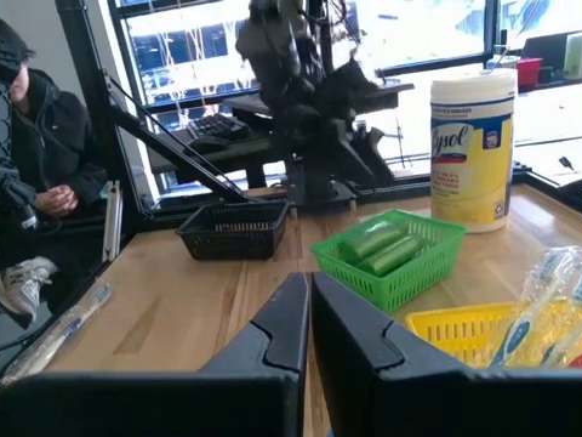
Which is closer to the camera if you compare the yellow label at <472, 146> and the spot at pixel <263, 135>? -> The yellow label at <472, 146>
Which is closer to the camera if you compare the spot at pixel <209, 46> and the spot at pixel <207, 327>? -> The spot at pixel <207, 327>
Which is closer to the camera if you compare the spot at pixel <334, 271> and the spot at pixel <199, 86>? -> The spot at pixel <334, 271>
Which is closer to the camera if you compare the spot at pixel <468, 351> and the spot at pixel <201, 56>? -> The spot at pixel <468, 351>
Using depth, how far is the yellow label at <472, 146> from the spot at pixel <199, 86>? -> 315.3 centimetres
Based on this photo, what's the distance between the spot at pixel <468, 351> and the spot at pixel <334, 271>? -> 16.1 centimetres
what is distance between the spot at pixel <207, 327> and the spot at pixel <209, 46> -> 321.7 centimetres
